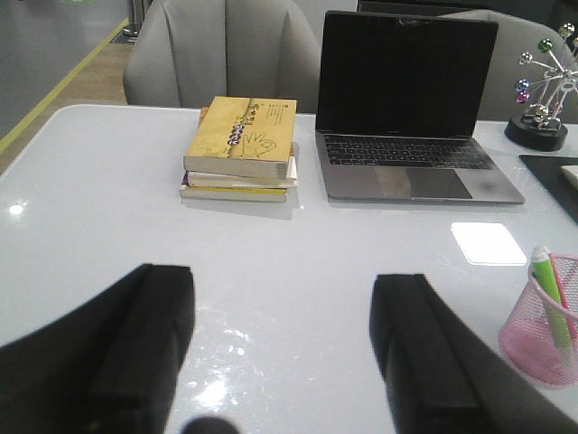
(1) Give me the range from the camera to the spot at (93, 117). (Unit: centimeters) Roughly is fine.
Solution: Close to 81 cm.
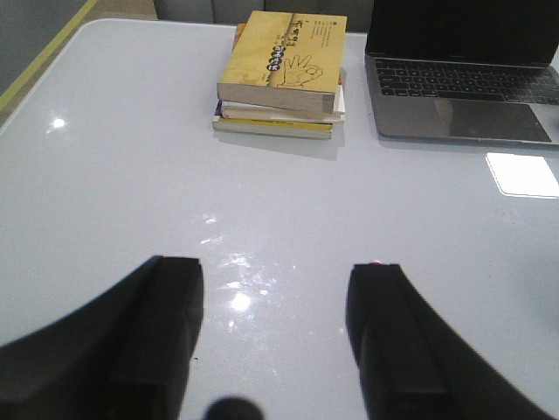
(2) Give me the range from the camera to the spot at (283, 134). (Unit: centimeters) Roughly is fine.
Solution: Close to 55 cm.
